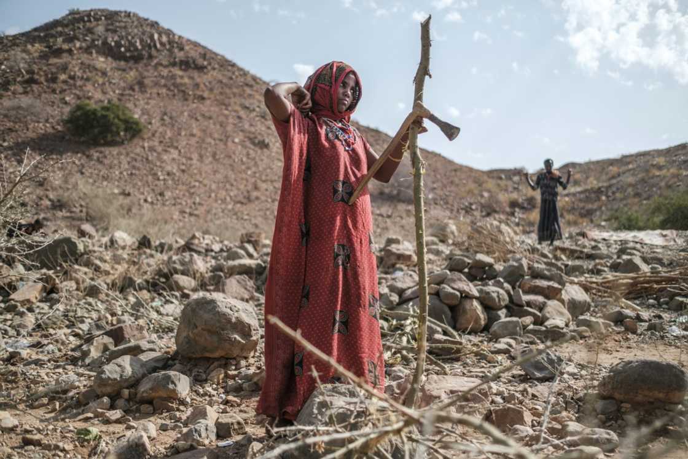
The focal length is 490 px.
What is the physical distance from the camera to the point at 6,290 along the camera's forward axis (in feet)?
15.6

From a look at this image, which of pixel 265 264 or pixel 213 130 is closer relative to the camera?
pixel 265 264

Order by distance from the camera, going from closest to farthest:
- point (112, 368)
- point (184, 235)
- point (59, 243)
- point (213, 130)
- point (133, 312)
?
1. point (112, 368)
2. point (133, 312)
3. point (59, 243)
4. point (184, 235)
5. point (213, 130)

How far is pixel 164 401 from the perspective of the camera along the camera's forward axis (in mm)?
2820

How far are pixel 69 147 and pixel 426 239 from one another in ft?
50.3

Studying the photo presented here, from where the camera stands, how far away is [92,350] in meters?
3.51

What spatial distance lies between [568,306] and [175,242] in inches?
214

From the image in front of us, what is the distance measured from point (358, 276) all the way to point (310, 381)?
1.79ft

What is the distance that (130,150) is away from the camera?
18.7 metres

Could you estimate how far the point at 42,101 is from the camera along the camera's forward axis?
66.2 feet

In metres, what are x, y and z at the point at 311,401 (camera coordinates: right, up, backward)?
(-0.14, -0.71, -2.03)

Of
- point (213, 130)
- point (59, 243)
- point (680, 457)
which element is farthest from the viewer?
point (213, 130)

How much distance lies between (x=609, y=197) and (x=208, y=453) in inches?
823

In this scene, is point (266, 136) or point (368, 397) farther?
point (266, 136)

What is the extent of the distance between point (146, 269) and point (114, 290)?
529 mm

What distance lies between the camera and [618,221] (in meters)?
13.5

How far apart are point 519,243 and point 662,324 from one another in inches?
112

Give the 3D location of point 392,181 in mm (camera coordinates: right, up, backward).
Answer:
(2043, 2017, -20609)

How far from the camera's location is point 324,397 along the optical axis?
159 cm

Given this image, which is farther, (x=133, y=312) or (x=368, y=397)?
(x=133, y=312)

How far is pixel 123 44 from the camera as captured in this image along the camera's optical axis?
85.6 ft

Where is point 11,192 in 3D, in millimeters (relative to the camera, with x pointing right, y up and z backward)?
(-2071, 232, -3072)

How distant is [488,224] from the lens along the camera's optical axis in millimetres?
7094
